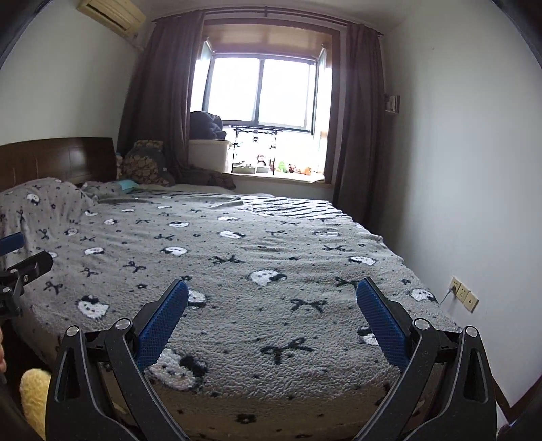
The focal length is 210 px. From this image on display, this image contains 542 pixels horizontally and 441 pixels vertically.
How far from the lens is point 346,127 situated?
5.468ft

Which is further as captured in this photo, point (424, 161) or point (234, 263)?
point (424, 161)

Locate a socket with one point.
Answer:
(464, 293)

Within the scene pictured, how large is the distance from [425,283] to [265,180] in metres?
1.598

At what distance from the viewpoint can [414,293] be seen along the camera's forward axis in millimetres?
456

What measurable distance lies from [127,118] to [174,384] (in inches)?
87.81

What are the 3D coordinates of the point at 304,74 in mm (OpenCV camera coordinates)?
(447, -1956, 2233)

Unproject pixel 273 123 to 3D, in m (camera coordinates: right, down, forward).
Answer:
(0.038, -1.234, 2.407)

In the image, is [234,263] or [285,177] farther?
[285,177]

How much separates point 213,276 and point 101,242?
50.0 cm

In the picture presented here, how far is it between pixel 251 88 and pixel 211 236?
91.43 inches

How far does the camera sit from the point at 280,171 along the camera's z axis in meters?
2.527

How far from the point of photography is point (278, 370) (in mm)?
264

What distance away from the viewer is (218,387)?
0.748 ft

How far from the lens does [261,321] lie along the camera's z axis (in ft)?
1.225

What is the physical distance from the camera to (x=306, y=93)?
2.315 meters

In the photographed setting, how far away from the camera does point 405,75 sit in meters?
1.243

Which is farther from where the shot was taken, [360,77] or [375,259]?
[360,77]
